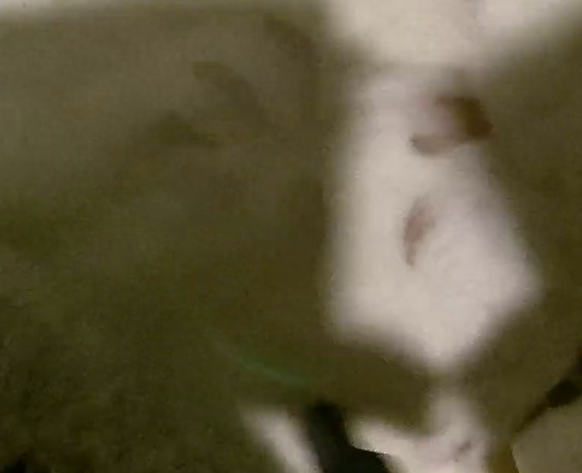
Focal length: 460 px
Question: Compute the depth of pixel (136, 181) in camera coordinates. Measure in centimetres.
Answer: ~10.3 cm

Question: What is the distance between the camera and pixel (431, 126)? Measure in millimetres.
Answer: ~102 mm

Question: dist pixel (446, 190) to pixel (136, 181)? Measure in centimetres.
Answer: ~7.4 cm

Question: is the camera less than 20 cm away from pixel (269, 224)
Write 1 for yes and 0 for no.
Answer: 1

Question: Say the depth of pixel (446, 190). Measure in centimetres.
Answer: ~10.4 cm

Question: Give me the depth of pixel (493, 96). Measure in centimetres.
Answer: ~10.1 cm

